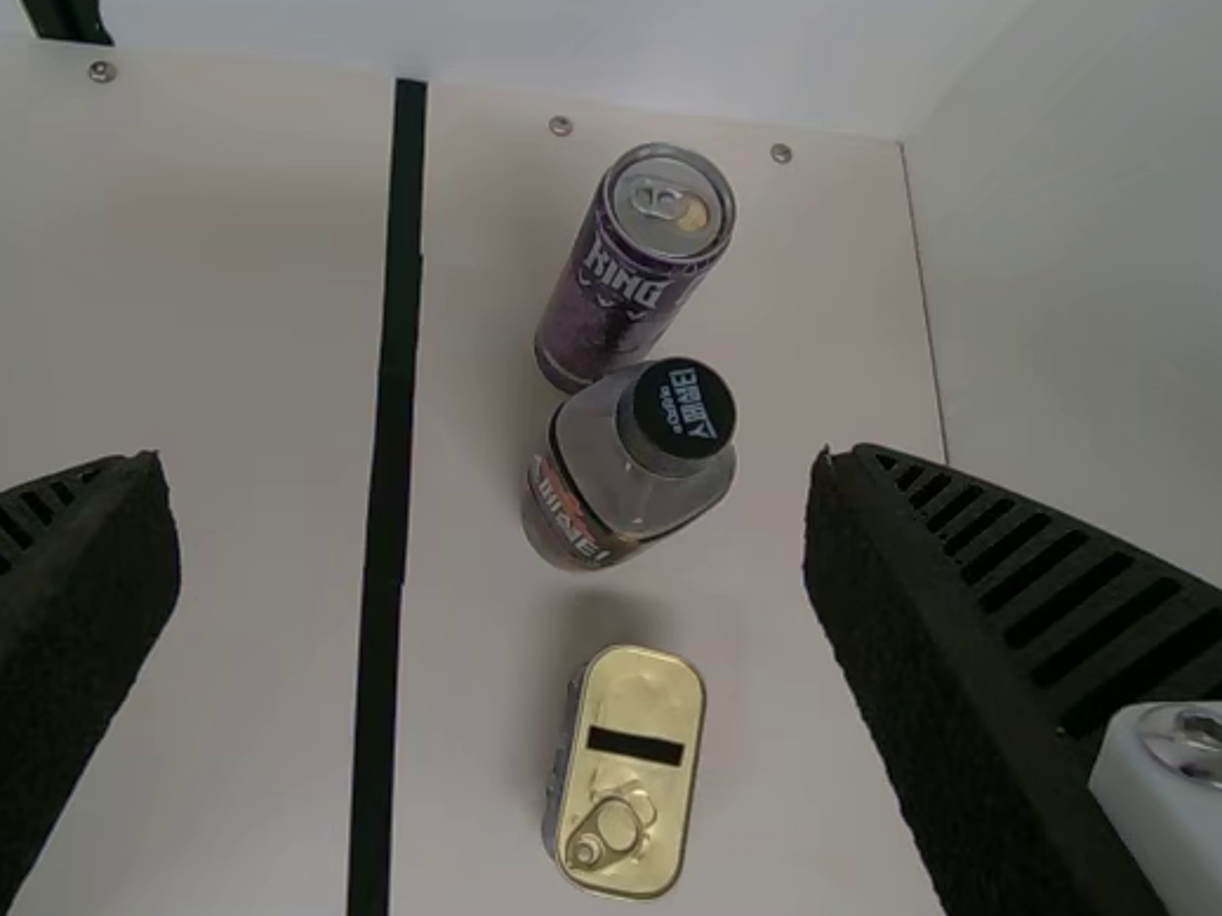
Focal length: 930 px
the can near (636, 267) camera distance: 14.4in
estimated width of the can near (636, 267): 2.1in
